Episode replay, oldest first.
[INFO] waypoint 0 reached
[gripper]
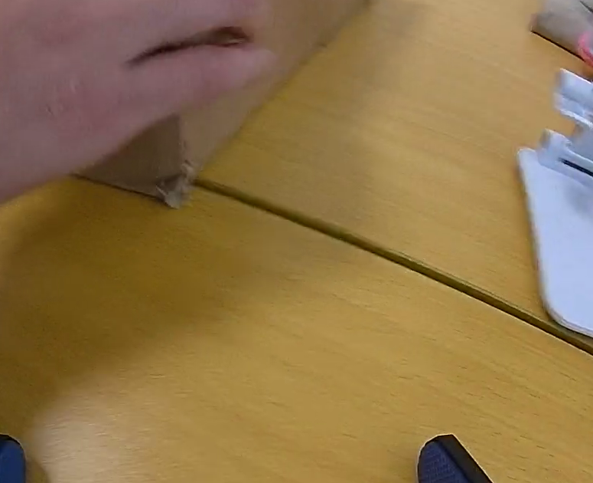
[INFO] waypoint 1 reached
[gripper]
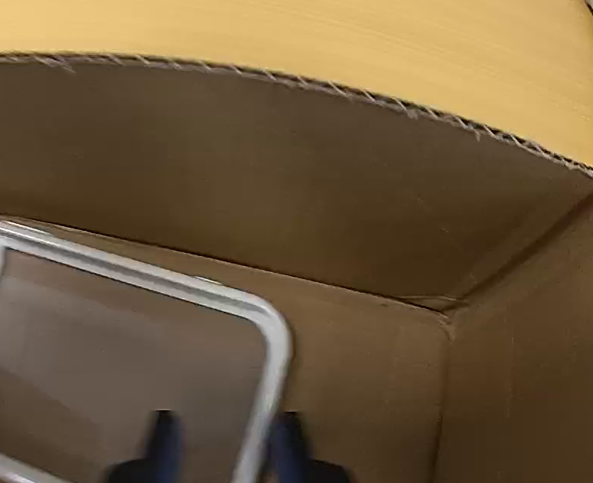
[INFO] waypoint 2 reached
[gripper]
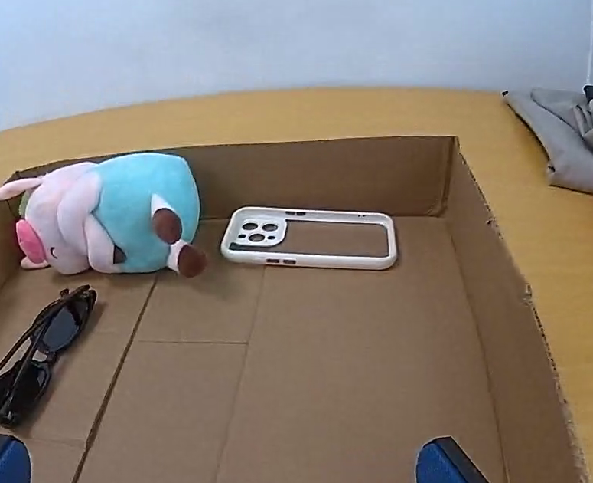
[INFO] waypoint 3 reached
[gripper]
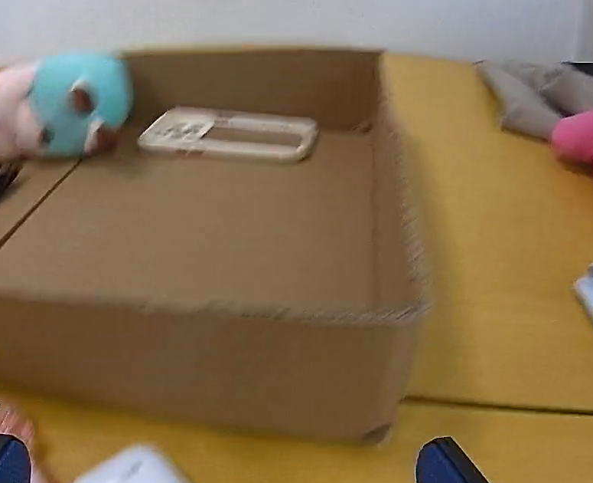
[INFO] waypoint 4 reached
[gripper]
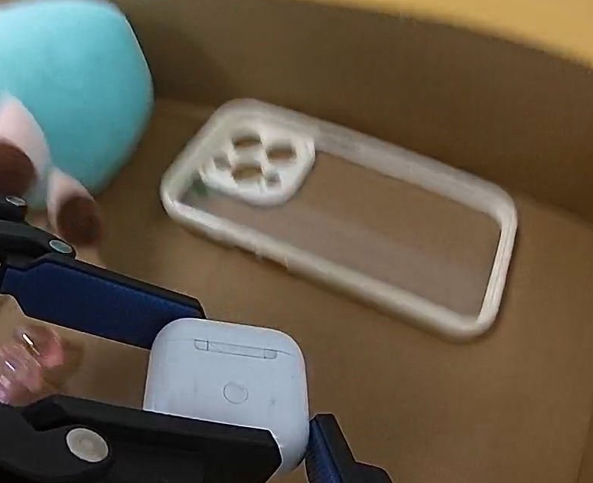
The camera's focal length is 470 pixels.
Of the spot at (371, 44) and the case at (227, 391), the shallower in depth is the case at (227, 391).
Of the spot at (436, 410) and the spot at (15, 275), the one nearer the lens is the spot at (15, 275).
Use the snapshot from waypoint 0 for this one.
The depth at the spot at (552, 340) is 141 millimeters.
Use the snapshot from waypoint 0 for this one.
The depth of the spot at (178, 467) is 101 millimeters.
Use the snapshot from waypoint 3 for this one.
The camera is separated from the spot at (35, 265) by 265 millimeters.
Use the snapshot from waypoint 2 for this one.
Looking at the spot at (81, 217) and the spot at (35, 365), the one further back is the spot at (81, 217).
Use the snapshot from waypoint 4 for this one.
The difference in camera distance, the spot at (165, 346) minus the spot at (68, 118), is -44 millimeters.
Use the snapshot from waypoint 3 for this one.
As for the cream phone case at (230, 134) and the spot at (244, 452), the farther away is the cream phone case at (230, 134).
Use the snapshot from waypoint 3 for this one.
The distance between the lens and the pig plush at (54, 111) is 350 millimeters.
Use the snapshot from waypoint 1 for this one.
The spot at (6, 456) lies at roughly 108 millimeters from the camera.
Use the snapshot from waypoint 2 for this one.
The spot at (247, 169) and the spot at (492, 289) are 238 millimeters apart.
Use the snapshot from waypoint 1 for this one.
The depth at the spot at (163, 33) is 220 millimeters.
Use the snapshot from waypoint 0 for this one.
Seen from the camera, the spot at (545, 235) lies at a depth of 167 millimeters.
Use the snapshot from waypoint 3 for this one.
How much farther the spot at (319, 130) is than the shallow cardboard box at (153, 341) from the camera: 297 millimeters.
